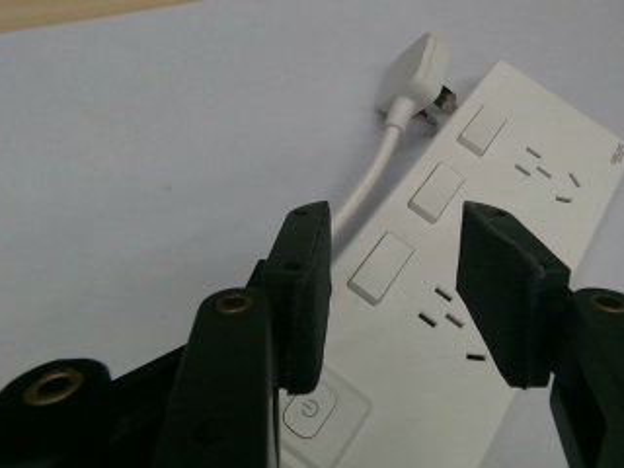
Prompt: From this vantage point, how far off is the round power button? Round it. Say it as you would aloud.
Response: Fourteen centimetres.

Prompt: How long is the rocker switch at its longest point? Round it. Say it as you would aloud.
Response: Three centimetres.

Prompt: If I'm looking through this camera, how far away is the rocker switch? Round it. Say it as you would aloud.
Response: Seventeen centimetres.

Prompt: Across, is the rocker switch bigger than 2.8 centimetres?
Response: No.

